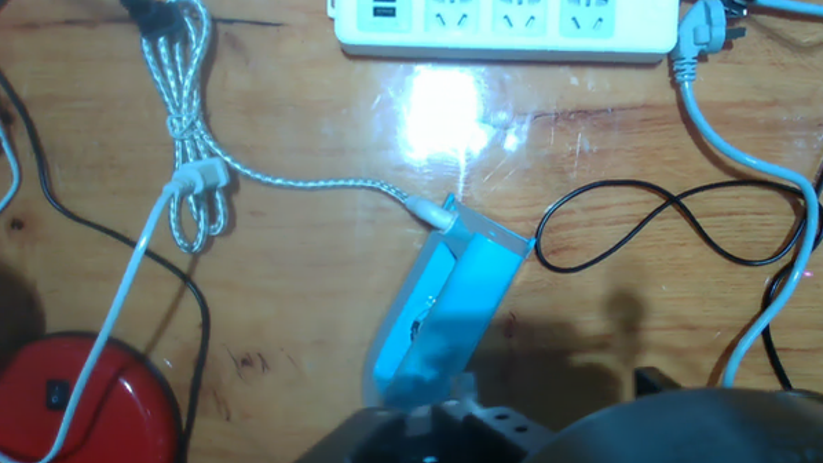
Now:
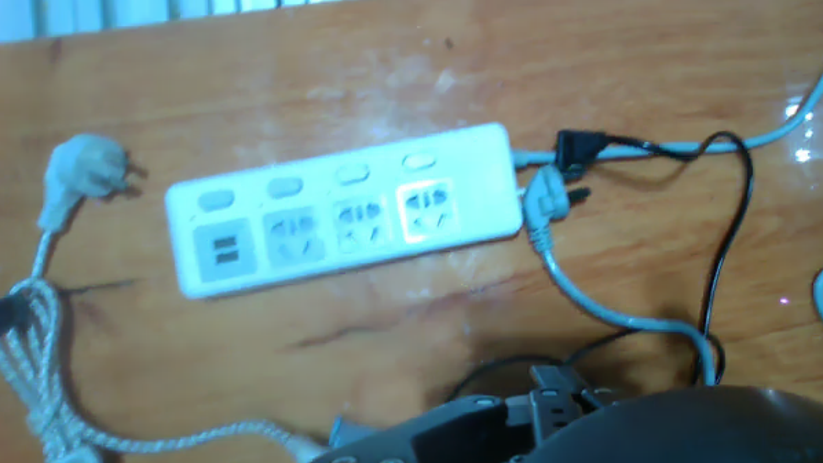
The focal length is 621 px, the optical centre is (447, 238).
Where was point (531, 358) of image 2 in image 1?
[643, 186]
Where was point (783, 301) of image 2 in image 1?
out of view
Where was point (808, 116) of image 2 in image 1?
out of view
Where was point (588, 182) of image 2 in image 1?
[739, 31]
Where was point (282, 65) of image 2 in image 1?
out of view
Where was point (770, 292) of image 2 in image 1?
out of view
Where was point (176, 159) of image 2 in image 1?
out of view
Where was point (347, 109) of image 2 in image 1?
out of view
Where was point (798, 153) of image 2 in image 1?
out of view
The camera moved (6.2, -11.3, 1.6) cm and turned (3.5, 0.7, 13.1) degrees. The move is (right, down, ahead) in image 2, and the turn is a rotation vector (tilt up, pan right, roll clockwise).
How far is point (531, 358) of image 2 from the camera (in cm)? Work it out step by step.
Match in image 1: (643, 186)
Lens distortion: small
Without the rotation = (643, 186) rotated by (-3.5, -0.7, -13.1) degrees = (621, 182)
Parallax in y = 182 - 358 = -176 px
Pixels from centre = 182 - 238 = -56 px
Depth = (focal length * move down - pixels from centre * move ahead) / parallax = (621 * (-11.3) - (-56) * 1.6) / (-176) = (-7017.3 - (-89.6)) / (-176) = -6927.7 / (-176) = 39.4 cm
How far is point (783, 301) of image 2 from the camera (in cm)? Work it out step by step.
Match in image 1: out of view, so can't triangulate
Estimated depth: about 40.3 cm
